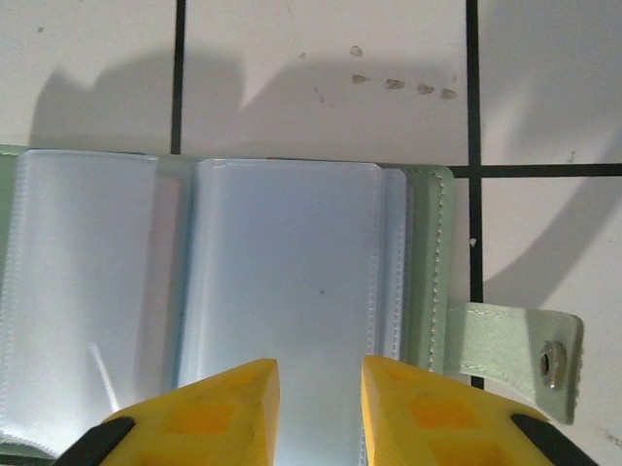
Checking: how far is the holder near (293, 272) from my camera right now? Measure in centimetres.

Approx. 11.8cm

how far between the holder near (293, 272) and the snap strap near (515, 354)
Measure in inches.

Approx. 2.8in

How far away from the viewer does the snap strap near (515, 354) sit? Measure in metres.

Approx. 0.115m

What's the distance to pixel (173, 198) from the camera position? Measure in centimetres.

Approx. 12.5cm

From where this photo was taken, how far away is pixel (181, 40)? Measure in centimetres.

Approx. 13.6cm

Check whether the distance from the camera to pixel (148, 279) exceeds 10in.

No

